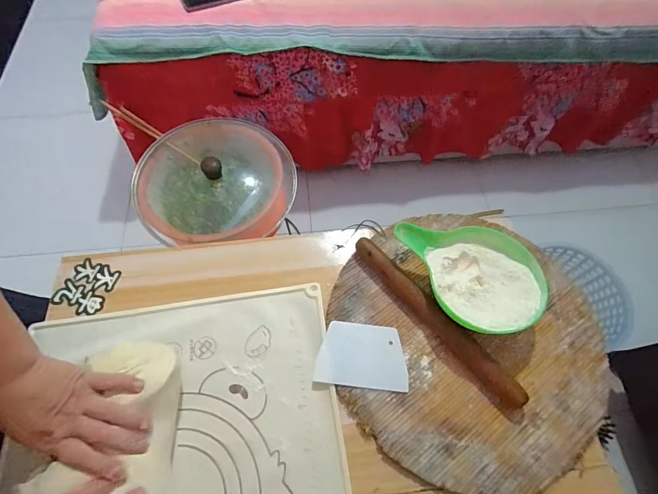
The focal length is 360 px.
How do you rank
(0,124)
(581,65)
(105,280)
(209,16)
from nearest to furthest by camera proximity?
(105,280)
(209,16)
(581,65)
(0,124)

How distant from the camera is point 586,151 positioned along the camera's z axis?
131.2 cm

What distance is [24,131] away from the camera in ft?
4.641

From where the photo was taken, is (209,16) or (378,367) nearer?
(378,367)

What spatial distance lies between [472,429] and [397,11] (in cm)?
96.2

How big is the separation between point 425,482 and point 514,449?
0.113 m

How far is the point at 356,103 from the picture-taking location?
1.074m

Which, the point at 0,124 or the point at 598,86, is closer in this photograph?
the point at 598,86

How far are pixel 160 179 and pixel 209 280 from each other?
0.378m

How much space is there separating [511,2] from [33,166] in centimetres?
172.9

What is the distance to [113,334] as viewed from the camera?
49.2cm

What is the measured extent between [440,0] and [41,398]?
1.120 metres

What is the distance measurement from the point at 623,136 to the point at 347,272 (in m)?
1.267

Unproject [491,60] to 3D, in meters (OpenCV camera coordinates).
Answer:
(0.425, -0.486, 0.944)

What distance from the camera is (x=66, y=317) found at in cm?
50.4

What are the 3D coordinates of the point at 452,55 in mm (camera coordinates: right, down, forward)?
(313, -482, 912)

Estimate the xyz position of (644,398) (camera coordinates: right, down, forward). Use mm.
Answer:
(818, 391, 935)

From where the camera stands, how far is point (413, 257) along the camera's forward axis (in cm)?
53.8

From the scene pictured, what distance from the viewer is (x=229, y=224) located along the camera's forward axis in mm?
790

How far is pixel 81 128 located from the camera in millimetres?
1465

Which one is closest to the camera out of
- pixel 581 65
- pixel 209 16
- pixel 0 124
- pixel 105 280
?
pixel 105 280

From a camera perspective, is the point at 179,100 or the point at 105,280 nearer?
the point at 105,280

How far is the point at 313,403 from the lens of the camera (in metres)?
0.454
